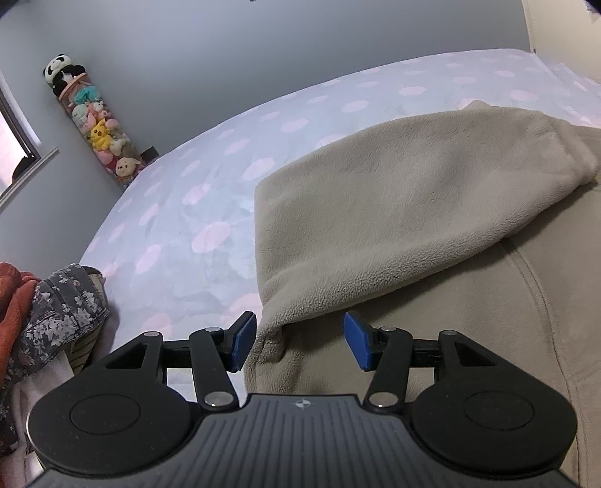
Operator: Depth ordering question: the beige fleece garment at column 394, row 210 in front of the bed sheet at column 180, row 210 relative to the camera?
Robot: yes
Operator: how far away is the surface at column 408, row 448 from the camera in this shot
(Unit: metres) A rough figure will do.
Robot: 0.05
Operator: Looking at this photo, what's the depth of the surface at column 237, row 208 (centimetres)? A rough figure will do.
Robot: 44
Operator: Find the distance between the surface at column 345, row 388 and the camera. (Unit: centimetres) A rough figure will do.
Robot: 19
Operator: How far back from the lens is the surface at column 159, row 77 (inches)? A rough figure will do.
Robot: 54
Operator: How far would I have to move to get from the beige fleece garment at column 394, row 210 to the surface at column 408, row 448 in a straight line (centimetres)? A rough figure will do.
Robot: 21
